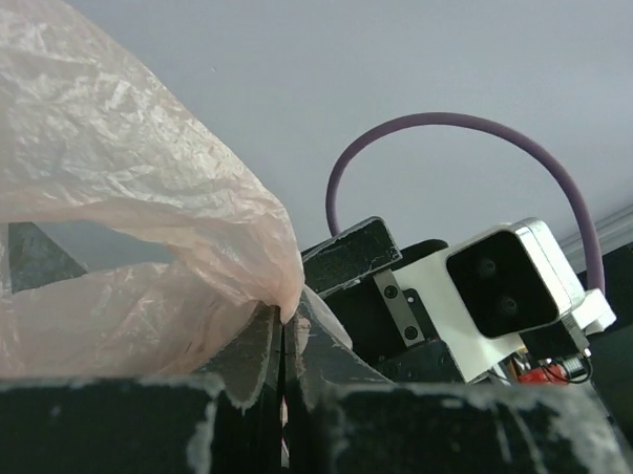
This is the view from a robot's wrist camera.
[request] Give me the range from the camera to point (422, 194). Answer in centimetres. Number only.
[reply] 64.5
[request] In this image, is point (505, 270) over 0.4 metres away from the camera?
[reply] No.
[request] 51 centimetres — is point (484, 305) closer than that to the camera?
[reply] Yes.
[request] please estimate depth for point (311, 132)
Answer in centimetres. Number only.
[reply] 61.3
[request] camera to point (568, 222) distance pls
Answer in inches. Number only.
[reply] 25.7
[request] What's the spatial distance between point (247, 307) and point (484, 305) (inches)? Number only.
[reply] 4.8
